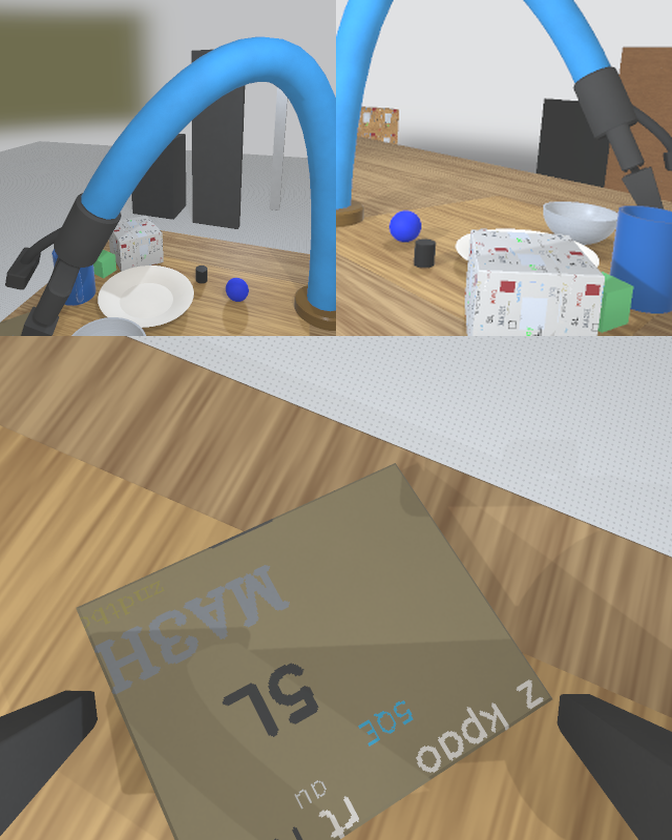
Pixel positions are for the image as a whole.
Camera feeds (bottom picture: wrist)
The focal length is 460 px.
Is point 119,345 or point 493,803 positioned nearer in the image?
point 493,803

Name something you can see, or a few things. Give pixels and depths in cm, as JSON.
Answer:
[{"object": "box", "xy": [309, 668], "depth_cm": 9.9}]

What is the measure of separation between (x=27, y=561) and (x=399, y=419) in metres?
1.127

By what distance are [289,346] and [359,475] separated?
1198 millimetres

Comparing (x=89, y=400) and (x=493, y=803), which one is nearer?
(x=493, y=803)

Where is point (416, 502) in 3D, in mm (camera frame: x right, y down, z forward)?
(20, -21, 114)

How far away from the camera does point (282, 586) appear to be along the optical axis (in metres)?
0.104

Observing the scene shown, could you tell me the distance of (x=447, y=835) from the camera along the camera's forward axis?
0.371 feet

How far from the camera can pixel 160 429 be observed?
5.54 inches

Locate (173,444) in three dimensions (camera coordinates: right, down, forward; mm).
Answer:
(-49, -43, 140)

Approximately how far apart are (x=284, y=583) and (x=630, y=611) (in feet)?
0.341

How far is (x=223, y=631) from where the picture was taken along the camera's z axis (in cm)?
10.0

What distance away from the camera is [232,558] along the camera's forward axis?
10.5 cm

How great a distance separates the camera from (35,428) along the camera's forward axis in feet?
0.449

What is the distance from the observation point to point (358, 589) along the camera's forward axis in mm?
106

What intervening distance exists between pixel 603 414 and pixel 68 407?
138.6 centimetres

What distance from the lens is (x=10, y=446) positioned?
0.134 m

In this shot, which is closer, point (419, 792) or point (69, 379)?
point (419, 792)
